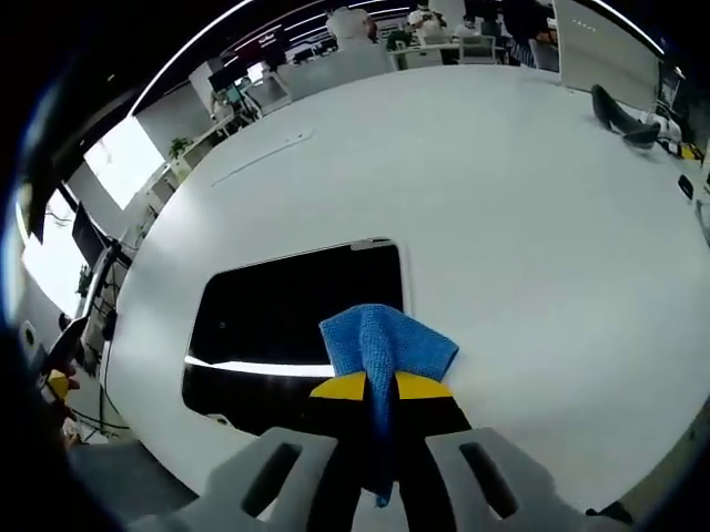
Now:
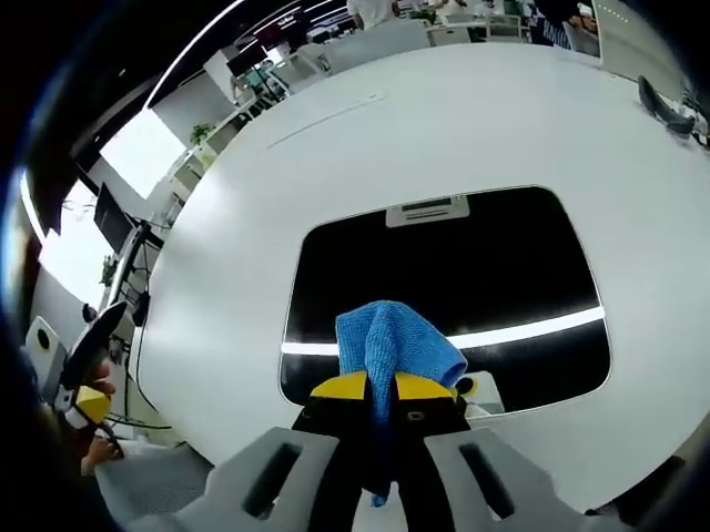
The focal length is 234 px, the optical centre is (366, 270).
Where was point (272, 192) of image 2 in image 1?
[199, 233]
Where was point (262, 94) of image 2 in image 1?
[240, 111]
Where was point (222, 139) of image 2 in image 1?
[198, 154]
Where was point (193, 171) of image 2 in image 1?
[169, 184]
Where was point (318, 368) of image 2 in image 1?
[198, 381]
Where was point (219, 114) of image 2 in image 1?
[198, 128]
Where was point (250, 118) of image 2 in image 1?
[226, 135]
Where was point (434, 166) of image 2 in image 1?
[303, 216]
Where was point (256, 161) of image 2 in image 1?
[199, 197]
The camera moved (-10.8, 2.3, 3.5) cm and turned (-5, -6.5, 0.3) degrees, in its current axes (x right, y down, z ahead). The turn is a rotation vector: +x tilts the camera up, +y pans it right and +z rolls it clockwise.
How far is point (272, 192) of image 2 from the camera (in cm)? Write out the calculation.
Same point in image 1: (199, 233)
Lens distortion: too large to triangulate
Estimated depth ≈ 30.2 cm
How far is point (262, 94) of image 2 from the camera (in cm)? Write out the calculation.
Same point in image 1: (240, 111)
Lens distortion: too large to triangulate
Estimated depth ≈ 306.0 cm
